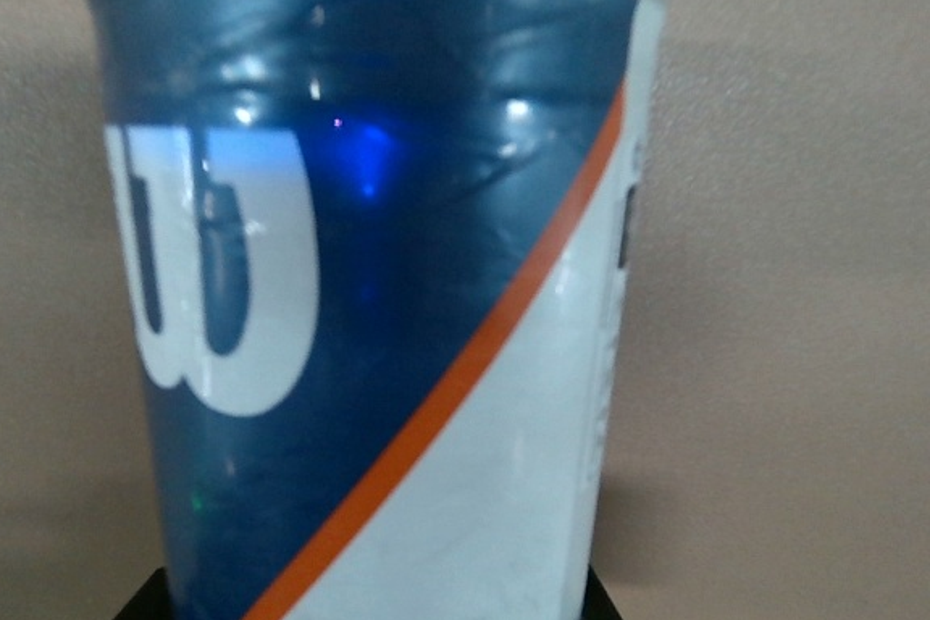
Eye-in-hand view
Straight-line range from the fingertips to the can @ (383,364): 10.4 centimeters.
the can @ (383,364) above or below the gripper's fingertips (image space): Above.
